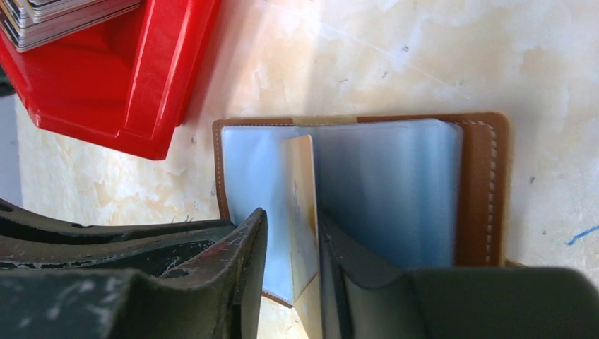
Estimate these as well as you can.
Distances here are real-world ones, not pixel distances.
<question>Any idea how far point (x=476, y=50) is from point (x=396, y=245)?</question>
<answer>7.7 cm</answer>
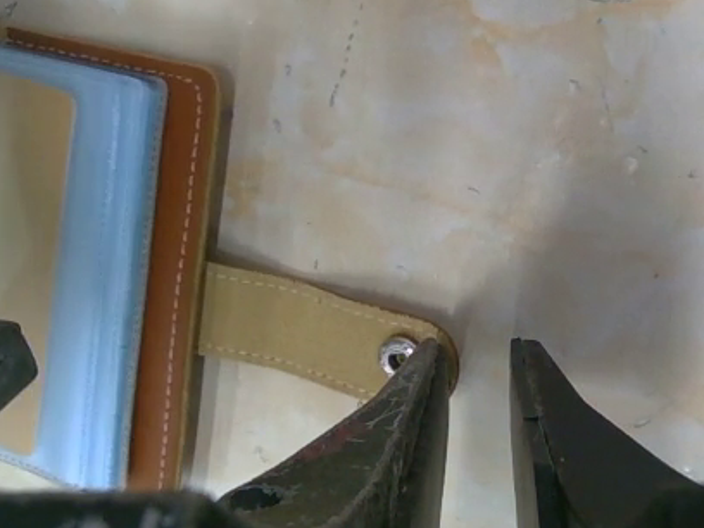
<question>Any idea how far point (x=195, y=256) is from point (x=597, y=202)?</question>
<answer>8.8 cm</answer>
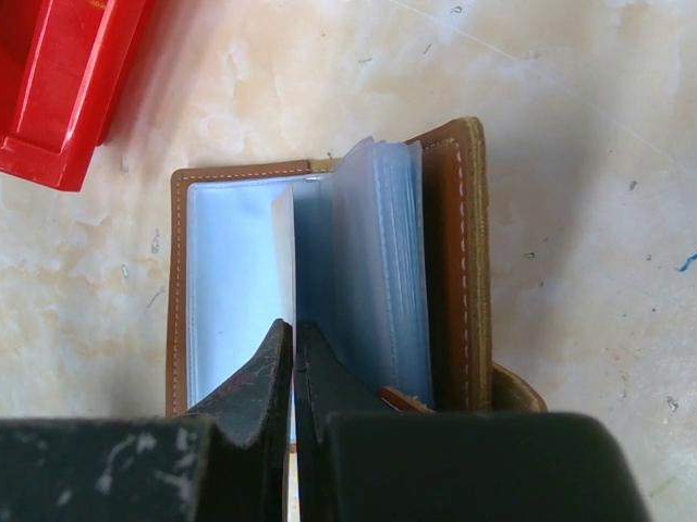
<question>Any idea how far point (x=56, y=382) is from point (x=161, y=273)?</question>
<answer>11.0 cm</answer>
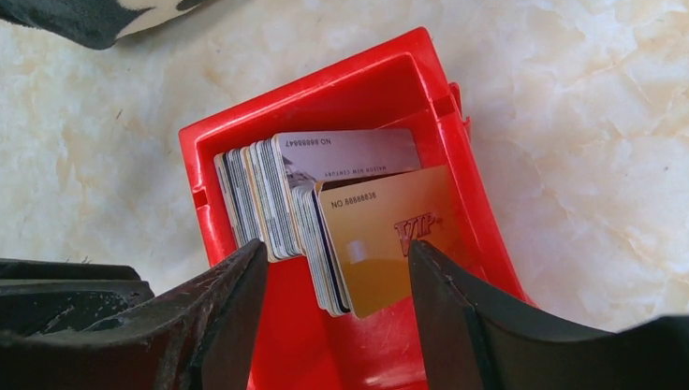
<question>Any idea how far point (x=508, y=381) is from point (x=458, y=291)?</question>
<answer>3.3 cm</answer>
